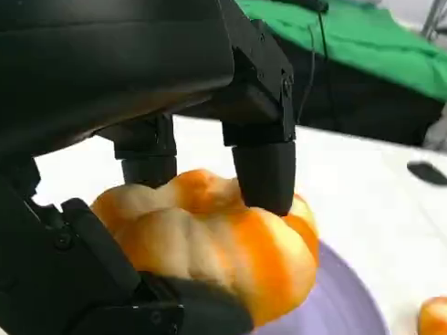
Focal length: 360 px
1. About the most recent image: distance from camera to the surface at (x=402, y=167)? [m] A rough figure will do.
about 0.48 m
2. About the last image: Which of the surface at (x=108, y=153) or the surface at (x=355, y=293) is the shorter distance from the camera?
the surface at (x=355, y=293)
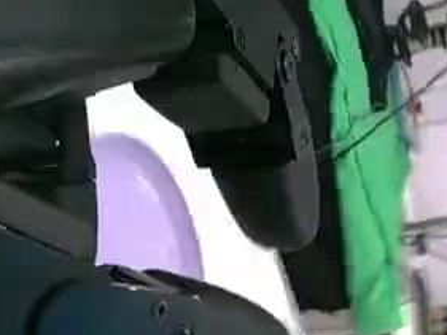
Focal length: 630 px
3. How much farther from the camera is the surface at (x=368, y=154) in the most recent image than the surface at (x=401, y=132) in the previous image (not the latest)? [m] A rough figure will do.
0.30 m
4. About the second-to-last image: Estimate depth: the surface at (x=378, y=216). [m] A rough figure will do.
about 0.36 m
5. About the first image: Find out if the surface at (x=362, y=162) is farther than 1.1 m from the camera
nope
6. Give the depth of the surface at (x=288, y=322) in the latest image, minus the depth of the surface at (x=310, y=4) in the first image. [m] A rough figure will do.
-0.16 m
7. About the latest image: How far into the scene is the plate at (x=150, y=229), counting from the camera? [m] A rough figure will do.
about 0.45 m
